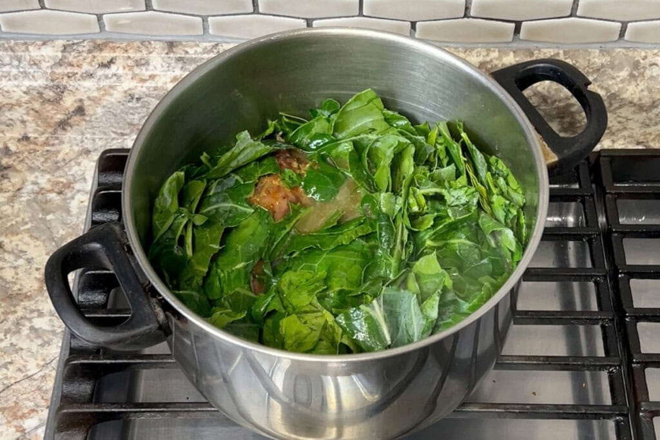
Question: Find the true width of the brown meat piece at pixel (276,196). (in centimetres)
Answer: 3.0 cm

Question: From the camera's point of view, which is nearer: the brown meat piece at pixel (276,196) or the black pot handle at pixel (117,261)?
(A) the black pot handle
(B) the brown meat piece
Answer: A

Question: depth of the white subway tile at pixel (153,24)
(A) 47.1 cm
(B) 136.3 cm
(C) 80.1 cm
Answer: C

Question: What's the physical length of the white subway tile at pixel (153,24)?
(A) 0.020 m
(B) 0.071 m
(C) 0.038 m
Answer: B

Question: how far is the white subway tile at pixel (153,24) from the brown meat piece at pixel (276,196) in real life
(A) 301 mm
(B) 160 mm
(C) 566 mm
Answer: B

